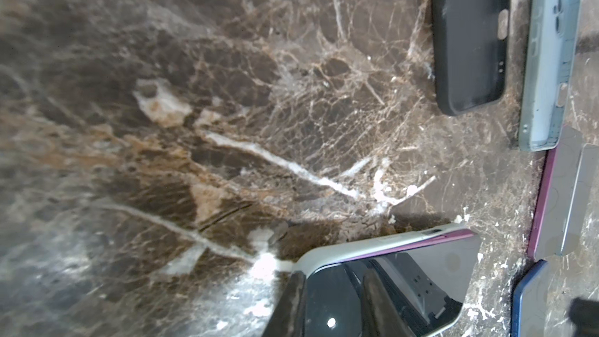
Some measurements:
Along the horizontal axis, is the end effector left of the phone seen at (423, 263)?
yes
Toward the phone: does the light blue case seen at (556, 0) go closer to the camera or farther from the camera?
closer
From the light blue case seen at (556, 0), is the phone down or up in the frame?
down
Which direction, right or left, would a robot push the light blue case seen at (556, 0) to get it to the phone?
left
